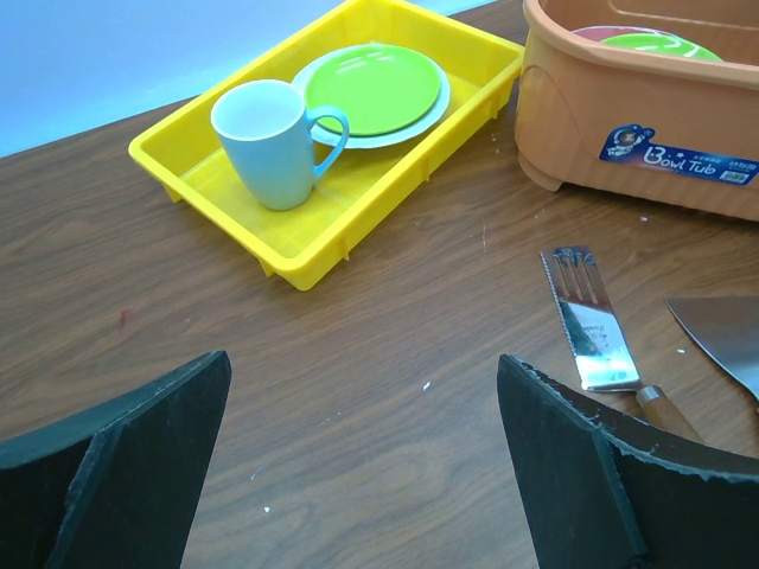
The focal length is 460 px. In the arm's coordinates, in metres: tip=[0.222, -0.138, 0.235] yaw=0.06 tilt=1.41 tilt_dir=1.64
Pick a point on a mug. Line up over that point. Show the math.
Mug: pixel (262, 121)
Spot straight below the gripper: (397, 485)
Offset right in the image ~ -0.113 m
Offset up in the image ~ 0.300 m
Image right, in the arm's axes = (cos(yaw), sin(yaw)) = (cos(0.06), sin(0.06)) = (0.998, 0.060)
Image up, in the arm's axes = (-sin(yaw), cos(yaw)) = (-0.060, 0.998)
Move = offset right * image right + offset up * image up = -0.113 * (0.998, 0.060) + 0.300 * (-0.060, 0.998) = (-0.131, 0.293) m
Goal = tip + move = (0.222, -0.138) + (-0.131, 0.293) = (0.091, 0.155) m
Length of the move = sqrt((-0.131)**2 + 0.293**2) = 0.321 m
Lined up already (within 0.02 m)? 0.321 >= 0.02, so no
